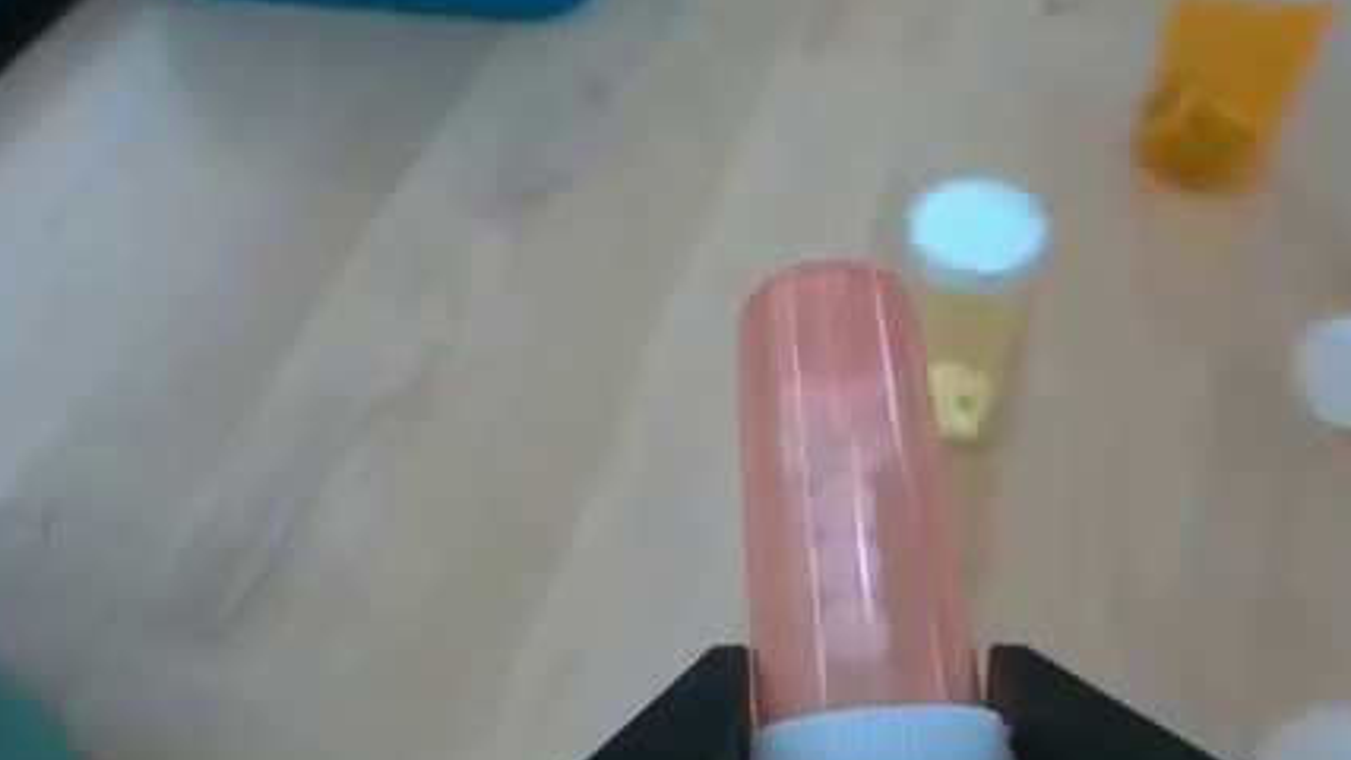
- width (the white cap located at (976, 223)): 2.7 cm.
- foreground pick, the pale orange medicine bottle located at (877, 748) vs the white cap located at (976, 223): The pale orange medicine bottle.
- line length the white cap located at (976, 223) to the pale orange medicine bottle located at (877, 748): 14.1 cm.
